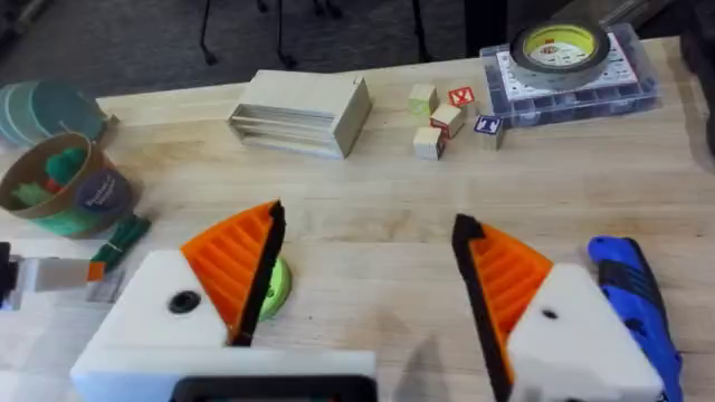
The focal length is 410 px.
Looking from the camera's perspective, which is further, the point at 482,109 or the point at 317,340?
the point at 482,109

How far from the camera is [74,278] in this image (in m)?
0.436

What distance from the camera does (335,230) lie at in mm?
506

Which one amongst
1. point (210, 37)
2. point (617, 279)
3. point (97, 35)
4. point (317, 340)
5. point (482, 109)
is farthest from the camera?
point (97, 35)

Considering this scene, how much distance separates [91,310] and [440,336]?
1.455 ft

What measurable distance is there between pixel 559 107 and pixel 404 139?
194 mm

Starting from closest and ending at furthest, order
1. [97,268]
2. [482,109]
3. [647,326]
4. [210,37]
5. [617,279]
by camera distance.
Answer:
[647,326]
[617,279]
[97,268]
[482,109]
[210,37]

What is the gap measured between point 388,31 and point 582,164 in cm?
194.2

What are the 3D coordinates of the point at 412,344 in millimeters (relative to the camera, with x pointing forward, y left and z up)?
(408, -51, -150)

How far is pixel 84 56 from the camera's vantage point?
2.961m

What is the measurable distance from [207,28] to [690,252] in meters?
2.943

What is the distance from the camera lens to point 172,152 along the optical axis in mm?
667

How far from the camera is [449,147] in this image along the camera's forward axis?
1.760 feet

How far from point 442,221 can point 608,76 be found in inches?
10.60

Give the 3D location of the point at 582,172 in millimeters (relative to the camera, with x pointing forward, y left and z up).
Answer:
(471, -254, 26)

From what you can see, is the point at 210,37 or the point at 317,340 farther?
the point at 210,37

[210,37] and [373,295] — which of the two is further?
[210,37]

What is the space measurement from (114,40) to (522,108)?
10.992 feet

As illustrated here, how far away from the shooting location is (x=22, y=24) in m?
3.522

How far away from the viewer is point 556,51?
53.6 cm

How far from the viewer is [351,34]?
229.0 centimetres

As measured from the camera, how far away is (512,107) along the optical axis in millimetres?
507

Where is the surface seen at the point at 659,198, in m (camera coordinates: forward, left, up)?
(0.432, -0.315, -0.004)
